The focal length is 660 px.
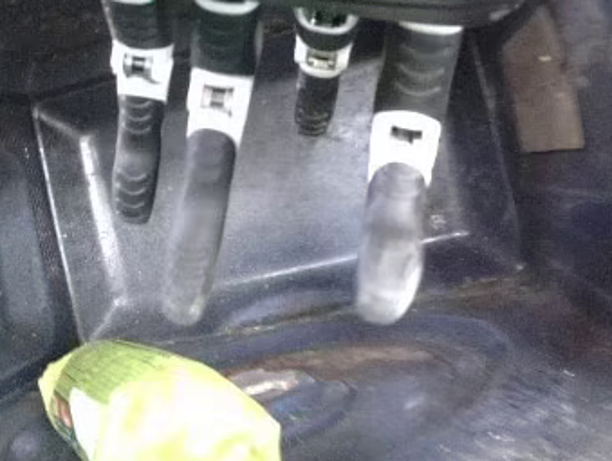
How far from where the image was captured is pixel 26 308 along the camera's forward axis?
382 mm

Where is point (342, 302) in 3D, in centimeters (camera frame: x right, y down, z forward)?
(2.3, 4.5, 41.4)

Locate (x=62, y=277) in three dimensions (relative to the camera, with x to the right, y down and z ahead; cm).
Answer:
(-16.2, 3.4, 42.5)

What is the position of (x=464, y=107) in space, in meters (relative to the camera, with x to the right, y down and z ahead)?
(0.099, -0.074, 0.397)

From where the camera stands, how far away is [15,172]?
394 mm

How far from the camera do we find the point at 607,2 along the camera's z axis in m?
0.157

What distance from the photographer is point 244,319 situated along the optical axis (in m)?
0.427

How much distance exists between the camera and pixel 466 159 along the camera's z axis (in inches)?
15.84

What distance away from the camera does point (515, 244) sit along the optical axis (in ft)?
1.259

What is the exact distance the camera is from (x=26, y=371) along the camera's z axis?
363mm

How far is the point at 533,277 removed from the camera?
34.3 cm

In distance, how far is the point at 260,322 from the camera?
1.376 ft
